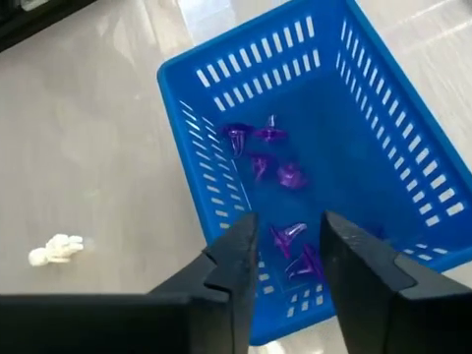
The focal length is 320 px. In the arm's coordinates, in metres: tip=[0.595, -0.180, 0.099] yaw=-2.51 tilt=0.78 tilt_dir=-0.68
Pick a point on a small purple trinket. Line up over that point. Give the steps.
Small purple trinket: at (284, 235)
Where the gripper would land: (321, 260)
Error right in the picture ≈ -0.021 m
Error up in the picture ≈ 0.015 m
Picture right, in the arm's axes = (cos(yaw), sin(yaw)) = (cos(-2.51), sin(-2.51)) = (-0.807, -0.590)
Picture up, in the arm's axes = (-sin(yaw), cos(yaw)) = (0.590, -0.807)
Move = error right · picture right + error up · picture up = -0.021 · (-0.807, -0.590) + 0.015 · (0.590, -0.807) = (0.026, 0.000) m
New position = tip + move = (0.595, -0.180) + (0.026, 0.000) = (0.621, -0.180) m
Length of the move = √(0.026² + 0.000²) = 0.026 m
Lined up already (within 0.02 m)? 0.026 ≥ 0.02, so no
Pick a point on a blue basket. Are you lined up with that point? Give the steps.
Blue basket: at (302, 67)
Where the gripper would land: (321, 260)
Error right in the picture ≈ -0.003 m
Error up in the picture ≈ 0.123 m
Picture right, in the arm's axes = (cos(yaw), sin(yaw)) = (cos(-2.51), sin(-2.51)) = (-0.807, -0.590)
Picture up, in the arm's axes = (-sin(yaw), cos(yaw)) = (0.590, -0.807)
Move = error right · picture right + error up · picture up = -0.003 · (-0.807, -0.590) + 0.123 · (0.590, -0.807) = (0.075, -0.097) m
New position = tip + move = (0.595, -0.180) + (0.075, -0.097) = (0.670, -0.277) m
Length of the move = √(0.075² + (-0.097)²) = 0.123 m
Lined up (within 0.02 m)? 0.123 ≥ 0.02, so no
